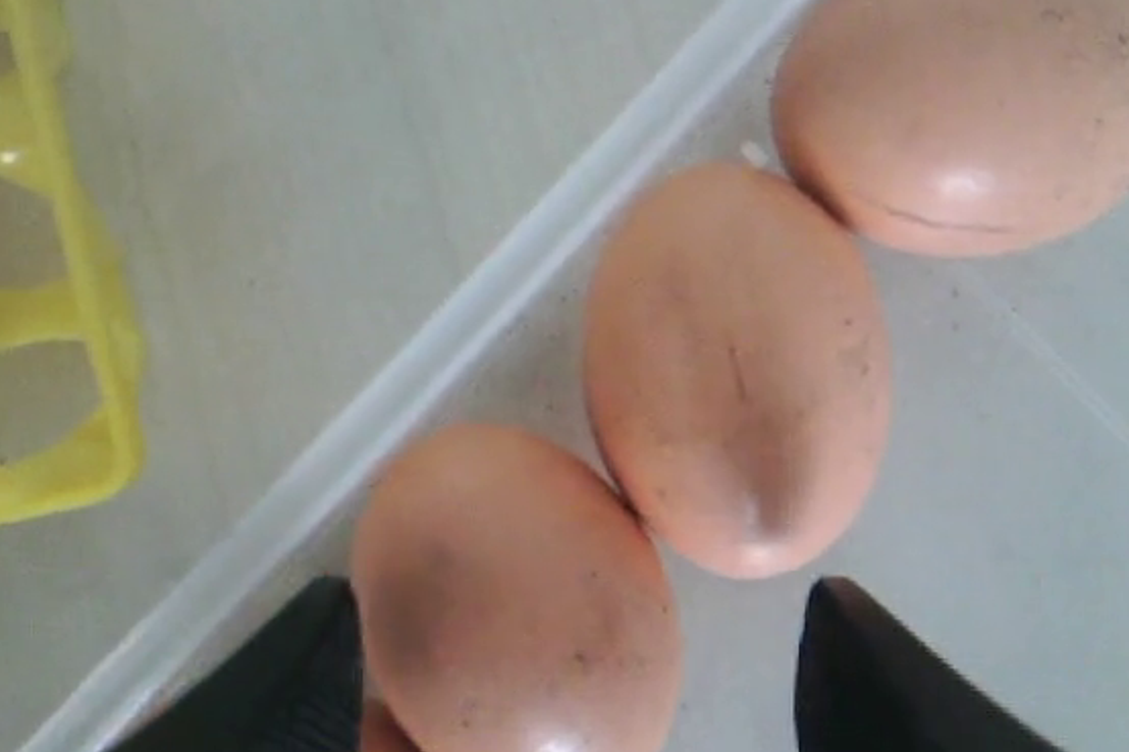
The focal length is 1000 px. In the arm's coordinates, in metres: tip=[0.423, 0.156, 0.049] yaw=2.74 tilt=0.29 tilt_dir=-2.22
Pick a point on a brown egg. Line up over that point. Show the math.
Brown egg: at (738, 351)
Where the gripper would land: (583, 631)
Gap right in the image ≈ 0.019 m
Gap up in the image ≈ 0.035 m
Image right, in the arm's axes = (cos(yaw), sin(yaw)) = (cos(2.74), sin(2.74)) = (-0.920, 0.391)
Image up, in the arm's axes = (-sin(yaw), cos(yaw)) = (-0.391, -0.920)
Move = gap right × image right + gap up × image up = 0.019 × (-0.920, 0.391) + 0.035 × (-0.391, -0.920) = (-0.031, -0.025) m
Goal = tip + move = (0.423, 0.156) + (-0.031, -0.025) = (0.392, 0.131) m
Length of the move = √((-0.031)² + (-0.025)²) = 0.040 m
Lined up to begin with (within 0.02 m)? 0.040 ≥ 0.02, so no
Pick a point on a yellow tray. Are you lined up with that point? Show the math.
Yellow tray: at (5, 123)
Where the gripper would land: (583, 631)
Gap right in the image ≈ -0.087 m
Gap up in the image ≈ 0.067 m
Image right, in the arm's axes = (cos(yaw), sin(yaw)) = (cos(2.74), sin(2.74)) = (-0.920, 0.391)
Image up, in the arm's axes = (-sin(yaw), cos(yaw)) = (-0.391, -0.920)
Move = gap right × image right + gap up × image up = -0.087 × (-0.920, 0.391) + 0.067 × (-0.391, -0.920) = (0.054, -0.096) m
Goal = tip + move = (0.423, 0.156) + (0.054, -0.096) = (0.477, 0.060) m
Length of the move = √(0.054² + (-0.096)²) = 0.110 m
Lined up (within 0.02 m)? 0.110 ≥ 0.02, so no
